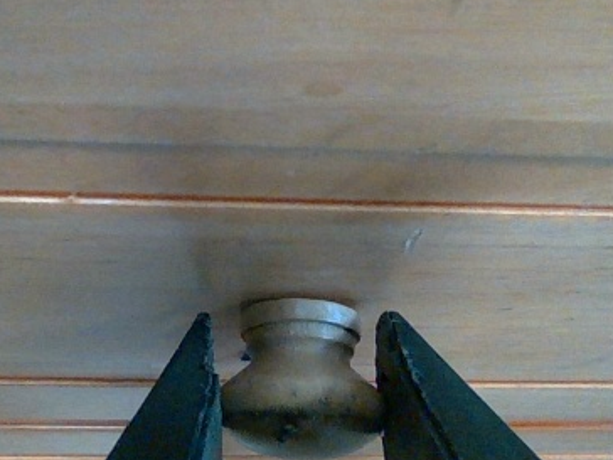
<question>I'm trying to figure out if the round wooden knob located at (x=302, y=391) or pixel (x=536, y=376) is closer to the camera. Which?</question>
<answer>round wooden knob located at (x=302, y=391)</answer>
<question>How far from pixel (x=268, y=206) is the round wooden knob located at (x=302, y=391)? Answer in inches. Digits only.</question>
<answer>1.1</answer>
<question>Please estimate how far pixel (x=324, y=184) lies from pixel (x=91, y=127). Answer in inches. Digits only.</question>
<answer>1.0</answer>
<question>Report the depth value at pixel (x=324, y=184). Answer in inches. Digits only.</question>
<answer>2.8</answer>
